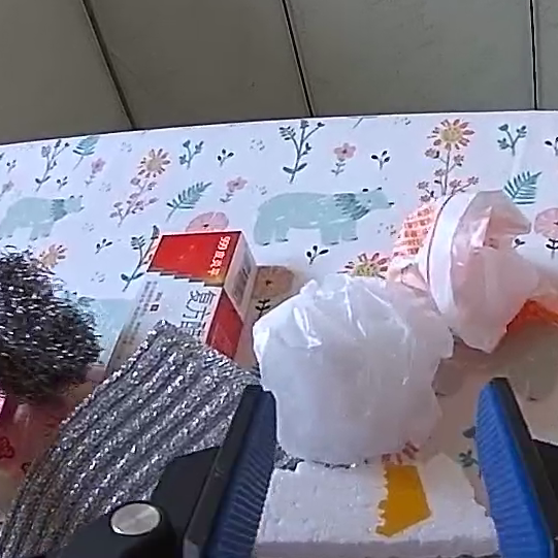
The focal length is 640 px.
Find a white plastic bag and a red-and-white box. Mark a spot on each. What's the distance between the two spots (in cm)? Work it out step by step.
White plastic bag: pixel (352, 354), depth ≈ 17.9 cm
Red-and-white box: pixel (197, 284), depth ≈ 25.3 cm
Offset in the image plane ≈ 6.8 cm
Depth offset = 25.3 − 17.9 = 7.4 cm
Total distance = √(offset in the image plane² + depth offset²) = √(6.8² + 7.4²) = 10.0 cm
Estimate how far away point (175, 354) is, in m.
0.22
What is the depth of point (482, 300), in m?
0.20
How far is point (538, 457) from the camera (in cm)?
9.4
